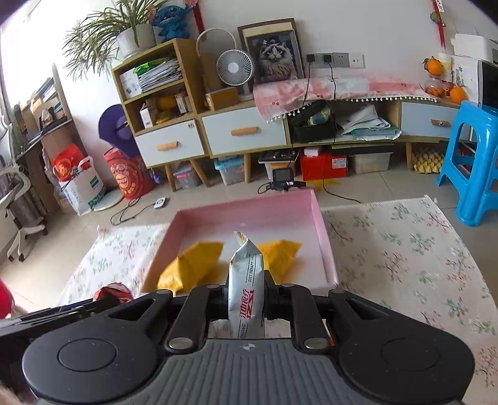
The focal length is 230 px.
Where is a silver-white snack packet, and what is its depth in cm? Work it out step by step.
Pixel: (246, 280)
Edges: (228, 285), (264, 285)
Size in the image = 264 - 228 = 36 px
Actual size ≈ 1.5 cm
Depth = focal length × actual size / size in the image = 230 × 1.5 / 36 = 9.6 cm
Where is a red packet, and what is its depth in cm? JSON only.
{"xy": [112, 291], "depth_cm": 19.6}
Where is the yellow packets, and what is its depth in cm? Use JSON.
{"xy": [190, 266], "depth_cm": 28.7}
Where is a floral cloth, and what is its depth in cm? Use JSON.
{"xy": [405, 246], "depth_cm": 29.7}
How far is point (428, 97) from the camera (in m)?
0.70
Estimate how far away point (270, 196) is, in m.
0.39
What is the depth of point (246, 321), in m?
0.09
